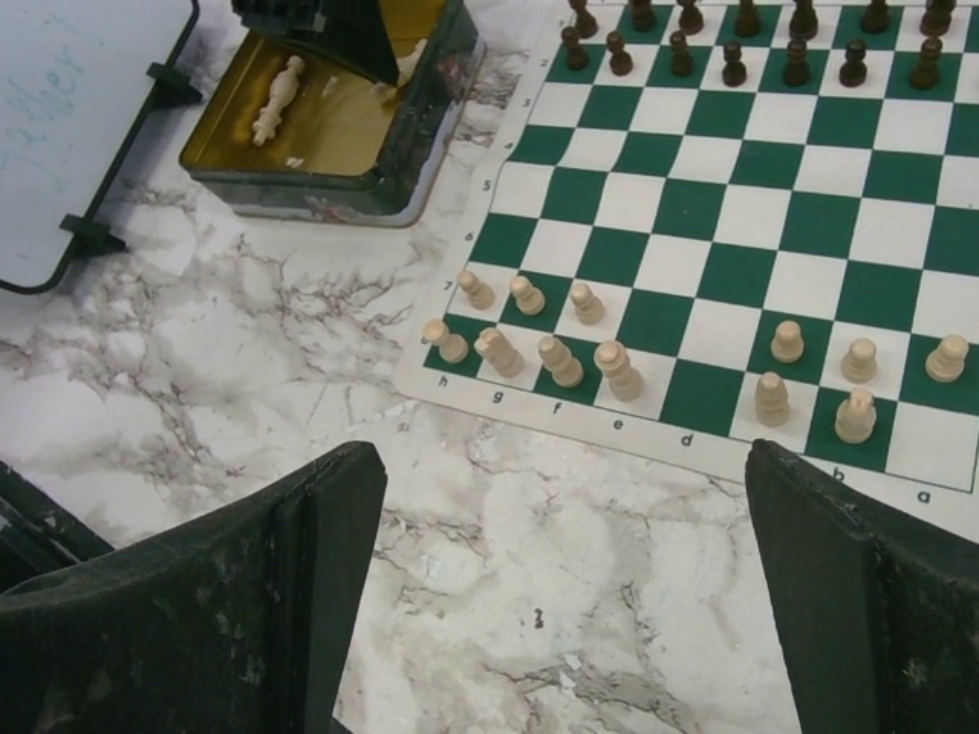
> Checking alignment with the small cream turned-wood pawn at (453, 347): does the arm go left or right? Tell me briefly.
Left!
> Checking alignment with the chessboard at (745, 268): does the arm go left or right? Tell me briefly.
Right!
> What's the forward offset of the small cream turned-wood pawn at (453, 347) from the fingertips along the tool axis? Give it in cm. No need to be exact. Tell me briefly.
The small cream turned-wood pawn at (453, 347): 18 centimetres.
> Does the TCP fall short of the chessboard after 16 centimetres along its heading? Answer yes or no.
yes
